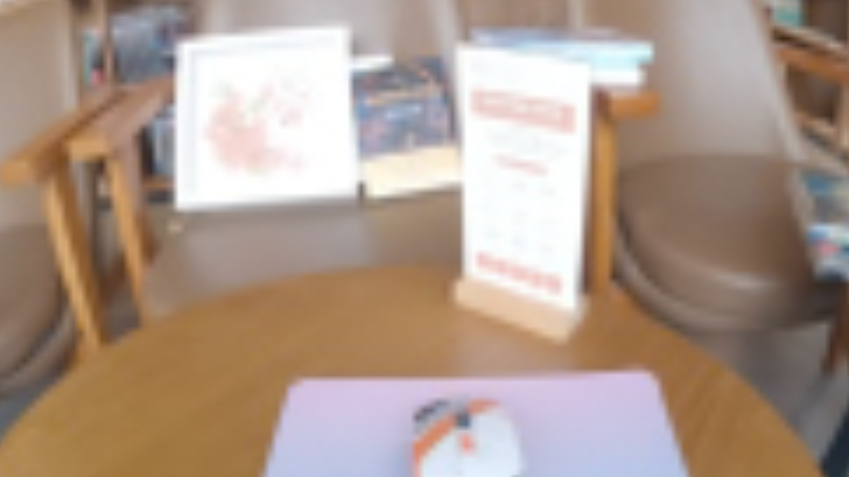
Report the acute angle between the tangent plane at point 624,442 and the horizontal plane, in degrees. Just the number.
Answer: 0
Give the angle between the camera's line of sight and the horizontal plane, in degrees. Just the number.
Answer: 29
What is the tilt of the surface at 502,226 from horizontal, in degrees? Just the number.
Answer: 89
